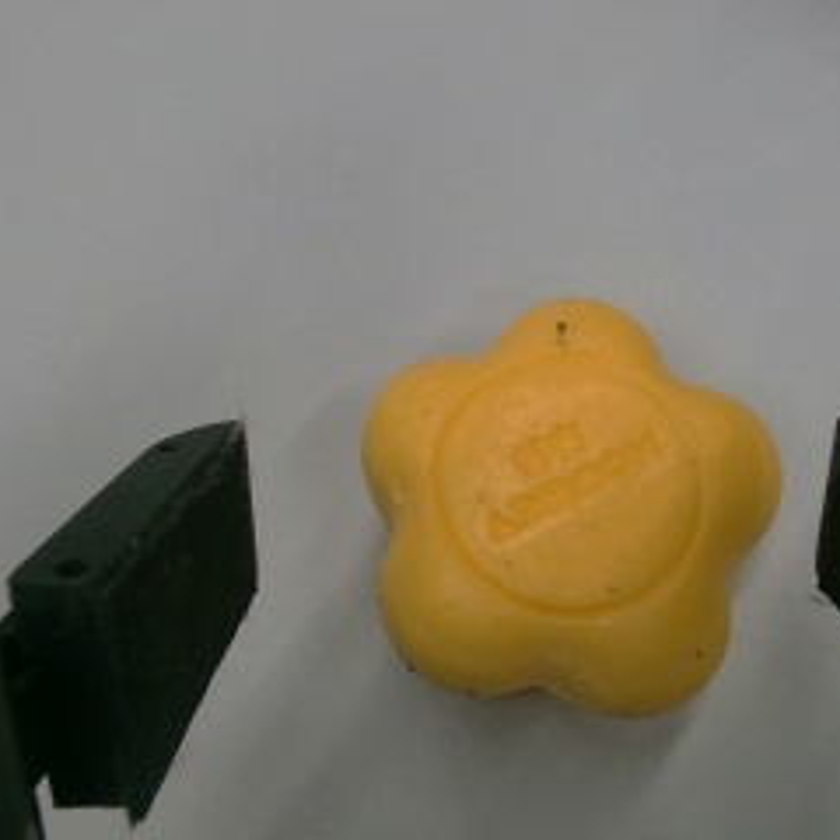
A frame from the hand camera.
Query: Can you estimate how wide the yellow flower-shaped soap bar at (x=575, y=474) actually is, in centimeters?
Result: About 5.9 cm.
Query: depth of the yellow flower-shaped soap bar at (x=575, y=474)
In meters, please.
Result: Maybe 0.108 m.
